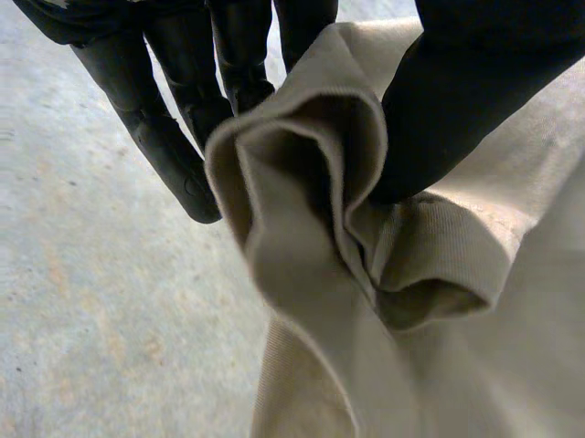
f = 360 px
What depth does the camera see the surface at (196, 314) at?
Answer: Its depth is about 65.3 cm.
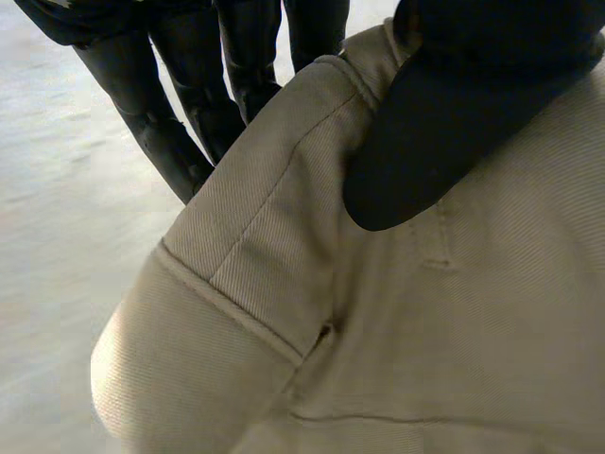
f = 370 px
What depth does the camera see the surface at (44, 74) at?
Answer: Its depth is about 65.9 cm.
